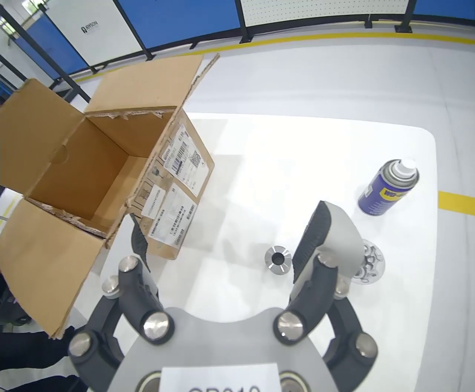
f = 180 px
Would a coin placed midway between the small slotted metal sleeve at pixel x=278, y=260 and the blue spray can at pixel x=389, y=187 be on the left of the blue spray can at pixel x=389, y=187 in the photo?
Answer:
Yes.
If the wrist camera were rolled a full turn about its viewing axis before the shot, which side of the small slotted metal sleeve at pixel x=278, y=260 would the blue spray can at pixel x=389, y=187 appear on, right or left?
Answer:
Right.
